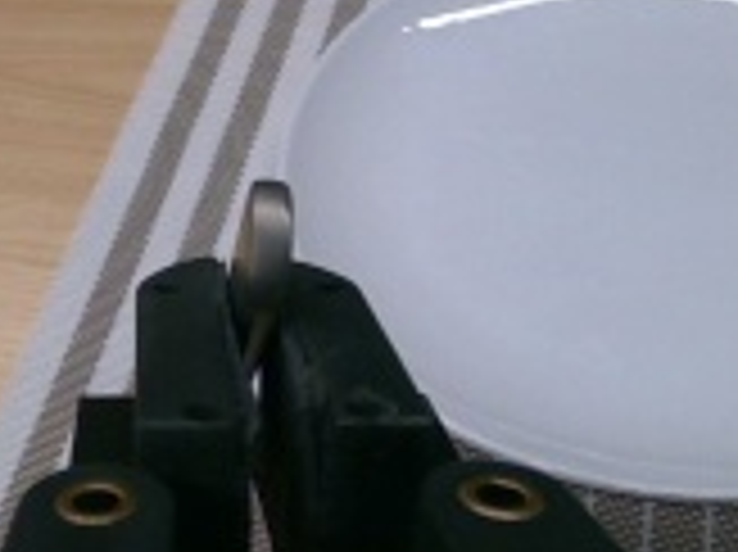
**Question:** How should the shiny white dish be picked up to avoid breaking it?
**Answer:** Gently, by its rim

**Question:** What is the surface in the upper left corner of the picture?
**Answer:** It is a light wooden surface, like a tabletop.

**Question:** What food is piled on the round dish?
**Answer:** None; the dish is empty

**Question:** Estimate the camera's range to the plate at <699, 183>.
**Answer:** 11.9 in

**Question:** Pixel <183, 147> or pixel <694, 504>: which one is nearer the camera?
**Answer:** pixel <694, 504>

